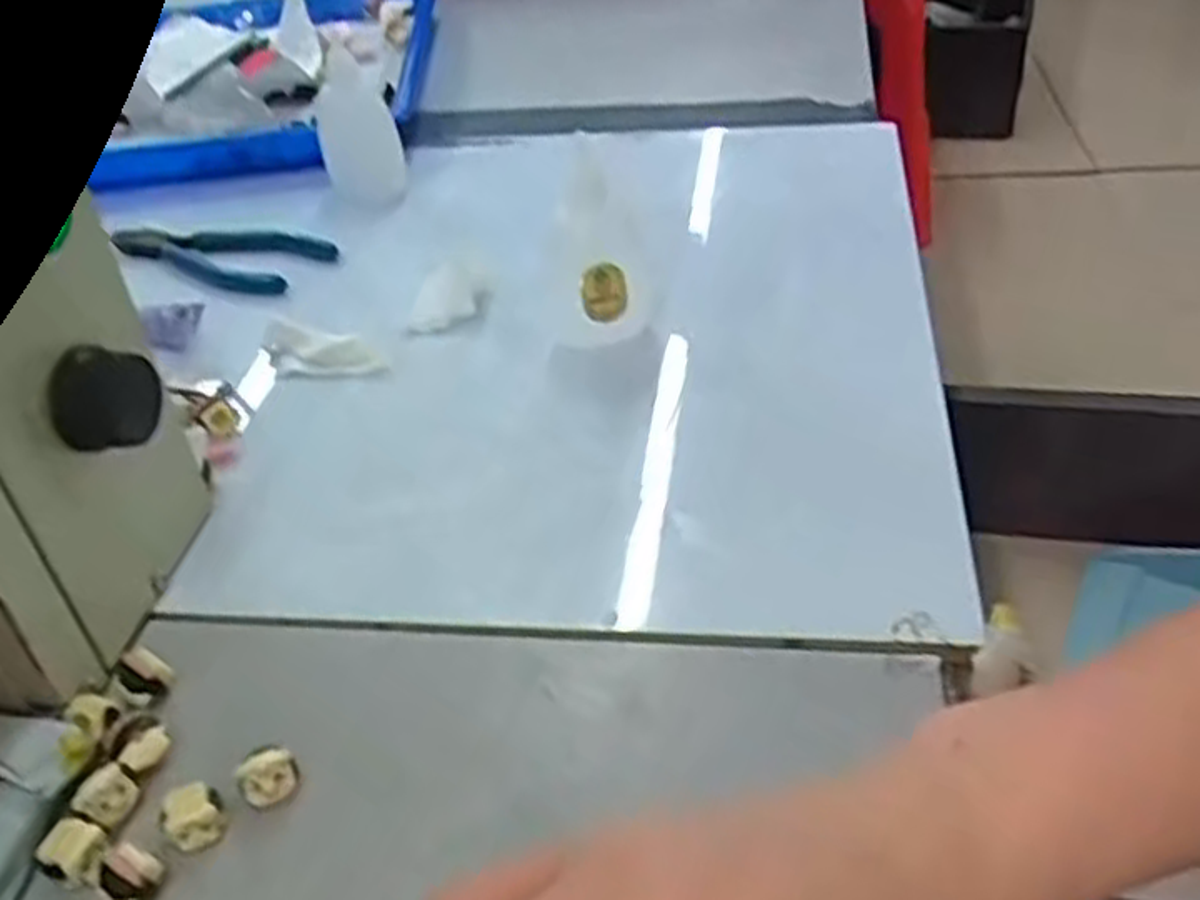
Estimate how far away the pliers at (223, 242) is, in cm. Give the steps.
Edges: (118, 249), (340, 252)
Real size across the view ~ 11.5 cm
Size in the image = sqrt((340 - 118)**2 + (252 - 249)**2) = 222 px
Focal length ~ 1100 px
Distance from the camera = focal length * real size / size in the image = 1100 * 11.5 / 222 = 57.0 cm
